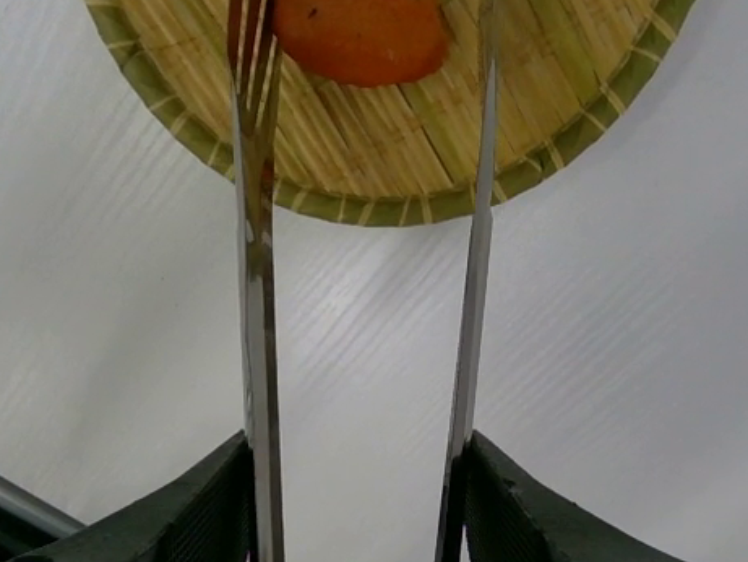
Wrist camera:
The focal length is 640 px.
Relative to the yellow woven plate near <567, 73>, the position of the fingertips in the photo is lower.
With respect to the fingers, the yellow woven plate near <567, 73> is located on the right.
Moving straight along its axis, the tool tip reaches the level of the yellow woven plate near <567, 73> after 10.7 cm.
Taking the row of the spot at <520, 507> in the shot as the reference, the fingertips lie above it.
